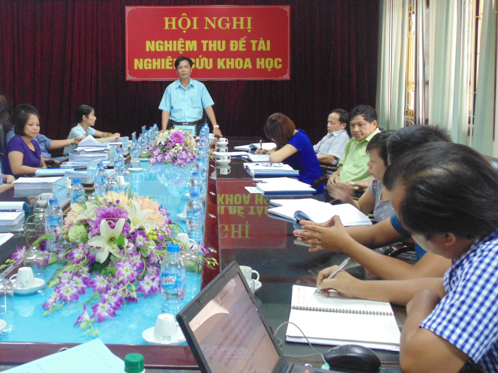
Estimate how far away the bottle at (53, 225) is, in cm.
238.1
